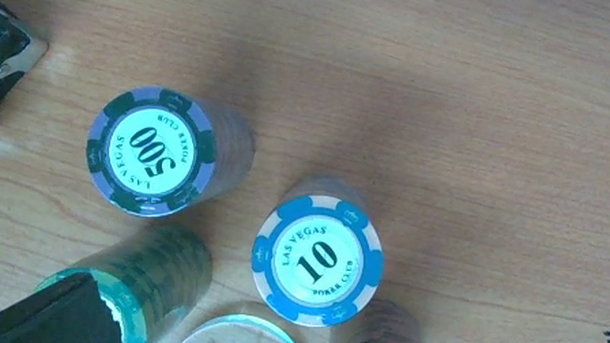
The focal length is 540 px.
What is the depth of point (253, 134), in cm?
23.2
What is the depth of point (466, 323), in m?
0.229
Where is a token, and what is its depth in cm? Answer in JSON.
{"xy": [316, 253], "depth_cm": 16.2}
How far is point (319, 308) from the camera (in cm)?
16.1
